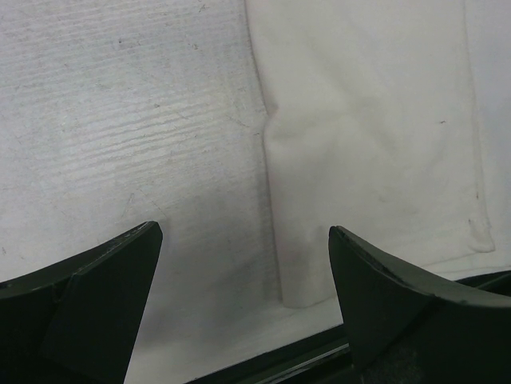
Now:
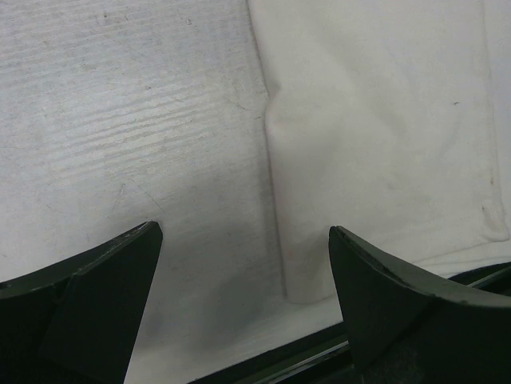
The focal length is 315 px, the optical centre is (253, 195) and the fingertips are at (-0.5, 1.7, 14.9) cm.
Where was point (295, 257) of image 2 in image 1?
[290, 263]
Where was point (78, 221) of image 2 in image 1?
[90, 227]
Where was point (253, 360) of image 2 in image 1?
[251, 361]
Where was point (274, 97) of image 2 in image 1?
[272, 115]
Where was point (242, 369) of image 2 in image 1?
[240, 370]
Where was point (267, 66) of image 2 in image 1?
[266, 86]
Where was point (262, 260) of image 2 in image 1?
[259, 266]
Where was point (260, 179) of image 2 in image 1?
[258, 191]
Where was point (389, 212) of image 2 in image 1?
[380, 223]
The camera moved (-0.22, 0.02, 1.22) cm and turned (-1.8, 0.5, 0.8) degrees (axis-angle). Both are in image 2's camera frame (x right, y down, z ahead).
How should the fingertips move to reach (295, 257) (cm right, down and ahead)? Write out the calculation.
Same point in image 1: (290, 263)
Lens distortion: small
With the camera's turn undone = (290, 263) rotated by (1.8, -0.5, -0.8) degrees = (288, 252)
Disparity in x = 288 - 295 = -7 px, too small to triangulate
Estimated depth: about 16.4 cm
Right of the camera = (x - centre x) * depth / focal length = (295 - 253) * 16.4 / 315 = 2.2 cm
Down from the camera = (y - centre y) * depth / focal length = (257 - 195) * 16.4 / 315 = 3.2 cm
From the fingertips = (right, down, depth) - fingertips = (2.2, 3.2, 16.4) - (-0.5, 1.7, 14.9) = (2.7, 1.5, 1.5) cm
Would the fingertips close on that exact spot? no
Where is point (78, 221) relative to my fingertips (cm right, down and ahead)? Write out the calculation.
Same point in image 1: (90, 227)
Lens distortion: small
With the camera's turn undone = (90, 227) rotated by (1.8, -0.5, -0.8) degrees = (87, 219)
Disparity in x = 87 - 78 = 9 px, too small to triangulate
Estimated depth: about 14.4 cm
Right of the camera = (x - centre x) * depth / focal length = (78 - 253) * 14.4 / 315 = -8.0 cm
Down from the camera = (y - centre y) * depth / focal length = (221 - 195) * 14.4 / 315 = 1.2 cm
From the fingertips = (right, down, depth) - fingertips = (-8.0, 1.2, 14.4) - (-0.5, 1.7, 14.9) = (-7.5, -0.5, -0.5) cm
Would the fingertips close on that exact spot? no
